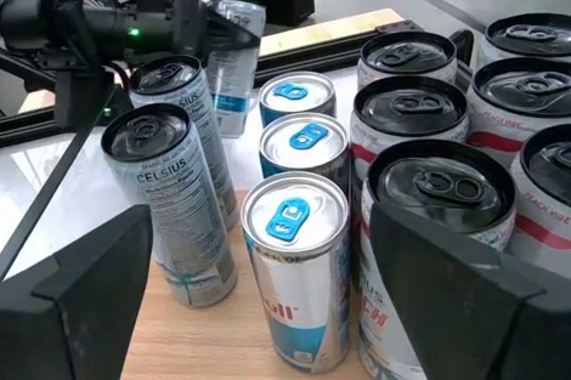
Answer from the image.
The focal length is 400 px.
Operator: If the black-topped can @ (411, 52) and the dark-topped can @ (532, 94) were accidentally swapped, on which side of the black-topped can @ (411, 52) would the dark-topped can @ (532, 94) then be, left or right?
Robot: left
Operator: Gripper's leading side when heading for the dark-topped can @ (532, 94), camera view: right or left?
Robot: right
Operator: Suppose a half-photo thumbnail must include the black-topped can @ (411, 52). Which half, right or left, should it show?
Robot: right
